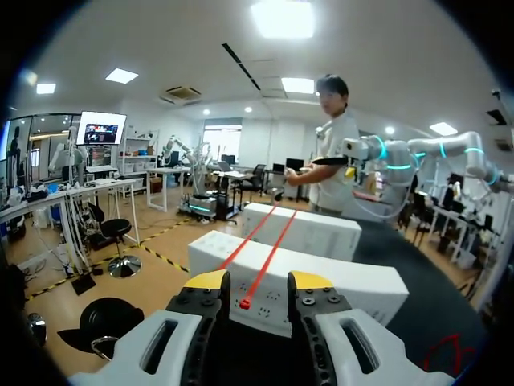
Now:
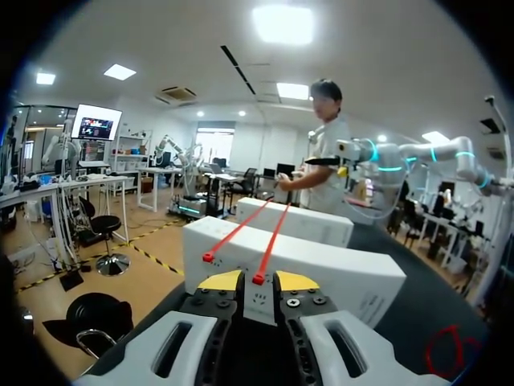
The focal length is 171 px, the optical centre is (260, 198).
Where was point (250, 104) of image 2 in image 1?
[255, 100]
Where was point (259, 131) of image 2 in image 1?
[267, 126]
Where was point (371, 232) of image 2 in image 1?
[380, 231]
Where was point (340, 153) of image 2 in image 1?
[348, 153]
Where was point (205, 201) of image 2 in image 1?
[215, 199]
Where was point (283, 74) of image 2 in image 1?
[288, 69]
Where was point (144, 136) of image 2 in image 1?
[151, 137]
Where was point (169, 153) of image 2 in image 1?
[177, 153]
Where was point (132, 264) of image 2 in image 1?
[144, 266]
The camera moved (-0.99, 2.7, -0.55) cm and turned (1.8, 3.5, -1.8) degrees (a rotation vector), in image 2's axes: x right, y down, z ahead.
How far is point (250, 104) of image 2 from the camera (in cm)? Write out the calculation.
Same point in image 1: (255, 100)
Lens distortion: too large to triangulate
Depth ≈ 367.8 cm
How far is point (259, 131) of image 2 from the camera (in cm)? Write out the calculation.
Same point in image 1: (267, 126)
Lens distortion: small
Without the rotation = (267, 126) rotated by (-1.8, -3.5, 1.8) degrees = (259, 132)
Shift in y = 132 − 131 = 1 px, too small to triangulate
Depth ≈ 507.0 cm
